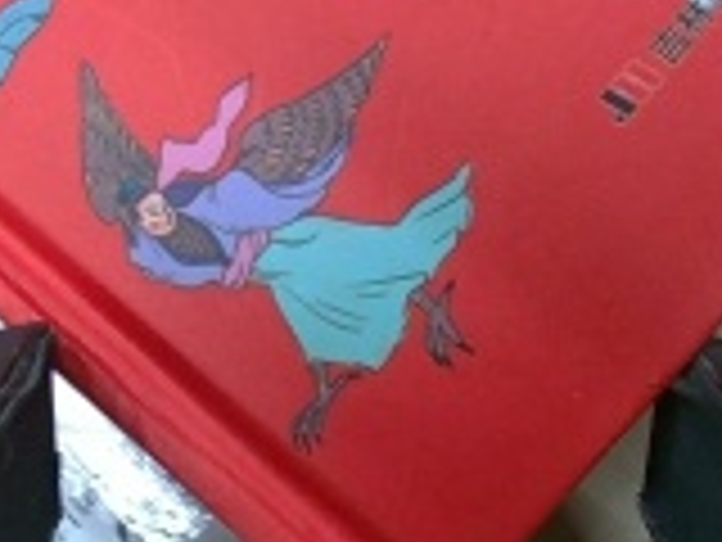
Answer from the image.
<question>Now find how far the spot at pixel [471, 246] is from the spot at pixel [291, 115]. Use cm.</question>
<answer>2.2 centimetres.</answer>
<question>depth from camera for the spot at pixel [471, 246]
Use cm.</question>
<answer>9.4 centimetres.</answer>
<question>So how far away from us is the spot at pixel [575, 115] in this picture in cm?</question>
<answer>9.5 centimetres.</answer>
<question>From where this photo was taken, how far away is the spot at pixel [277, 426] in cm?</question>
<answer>9.2 centimetres.</answer>
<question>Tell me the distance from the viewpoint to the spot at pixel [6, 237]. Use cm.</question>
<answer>9.7 centimetres.</answer>
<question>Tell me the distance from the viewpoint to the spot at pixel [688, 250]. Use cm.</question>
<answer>9.1 centimetres.</answer>
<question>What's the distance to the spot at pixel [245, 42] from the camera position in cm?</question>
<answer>10.0 centimetres.</answer>
